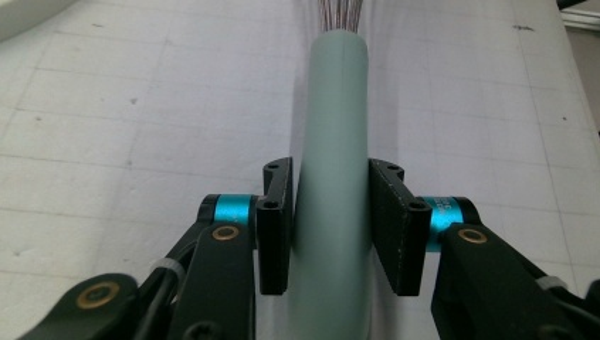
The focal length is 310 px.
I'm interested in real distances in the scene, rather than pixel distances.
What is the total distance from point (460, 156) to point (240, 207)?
95 mm

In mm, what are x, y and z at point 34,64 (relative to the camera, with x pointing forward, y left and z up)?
(127, 110, 44)

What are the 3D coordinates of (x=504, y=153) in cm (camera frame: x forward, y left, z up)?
(12.7, -8.5, 0.7)

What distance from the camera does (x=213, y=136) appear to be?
121 millimetres

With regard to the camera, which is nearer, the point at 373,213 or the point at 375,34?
the point at 373,213

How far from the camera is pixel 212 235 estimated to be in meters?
0.064

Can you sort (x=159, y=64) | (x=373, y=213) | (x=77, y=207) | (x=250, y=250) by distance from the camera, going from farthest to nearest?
(x=159, y=64) → (x=77, y=207) → (x=373, y=213) → (x=250, y=250)

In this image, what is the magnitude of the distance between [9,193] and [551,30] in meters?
0.246

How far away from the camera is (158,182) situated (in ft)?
0.369

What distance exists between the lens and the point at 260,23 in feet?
0.468

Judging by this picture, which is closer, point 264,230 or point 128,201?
point 264,230

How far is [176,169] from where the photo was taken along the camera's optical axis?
0.115 m

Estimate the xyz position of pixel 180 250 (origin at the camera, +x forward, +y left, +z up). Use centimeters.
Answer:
(6.6, 2.6, -1.7)

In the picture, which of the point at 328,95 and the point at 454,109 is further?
the point at 454,109

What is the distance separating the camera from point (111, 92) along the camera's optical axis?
124 mm

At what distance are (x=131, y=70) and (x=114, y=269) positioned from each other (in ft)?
0.265

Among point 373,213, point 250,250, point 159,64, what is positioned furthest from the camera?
point 159,64

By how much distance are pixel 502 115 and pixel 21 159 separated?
0.193 meters

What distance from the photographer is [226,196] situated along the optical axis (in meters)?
0.077

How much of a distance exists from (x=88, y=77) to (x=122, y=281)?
0.109m

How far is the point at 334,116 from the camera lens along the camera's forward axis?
90 millimetres

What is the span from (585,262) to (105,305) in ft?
0.495

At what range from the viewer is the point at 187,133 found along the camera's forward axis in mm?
120
